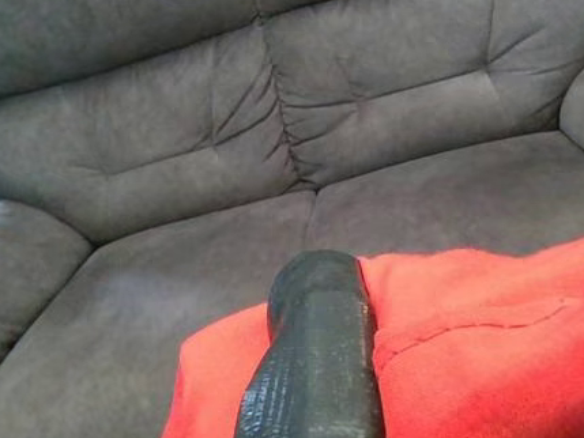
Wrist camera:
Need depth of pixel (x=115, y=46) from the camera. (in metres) About 1.050 metres
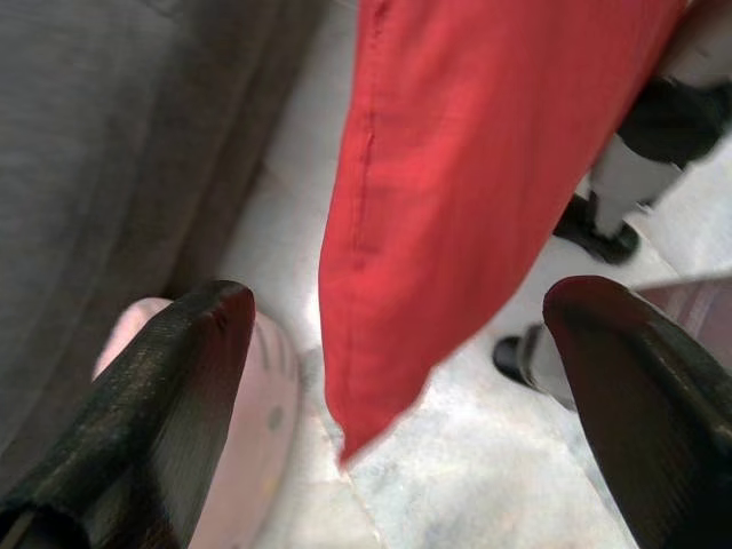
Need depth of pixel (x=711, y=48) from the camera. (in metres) About 0.318 metres
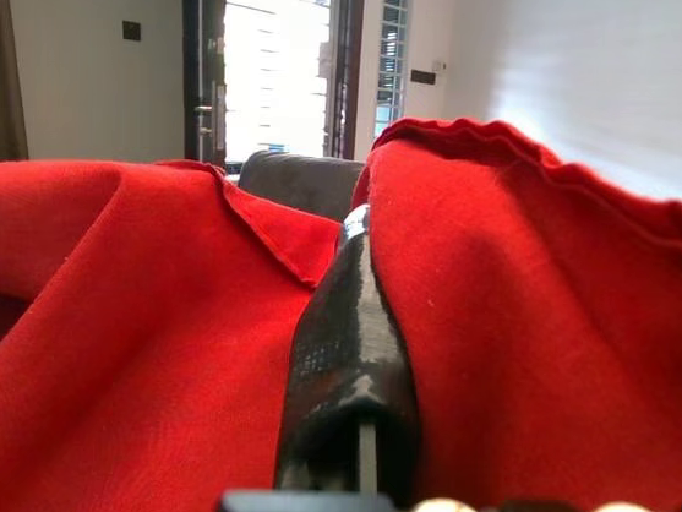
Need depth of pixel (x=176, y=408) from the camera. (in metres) About 0.084 metres
